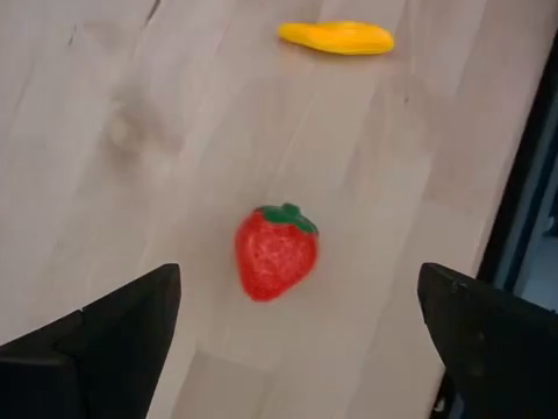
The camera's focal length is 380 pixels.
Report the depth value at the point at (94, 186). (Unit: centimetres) 19.8 cm
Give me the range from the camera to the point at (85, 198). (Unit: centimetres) 19.7 cm
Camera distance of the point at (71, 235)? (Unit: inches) 7.7 in
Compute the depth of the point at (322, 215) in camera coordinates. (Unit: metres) 0.209 m
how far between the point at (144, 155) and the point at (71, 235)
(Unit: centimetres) 5.9 cm
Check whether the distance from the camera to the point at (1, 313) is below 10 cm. No
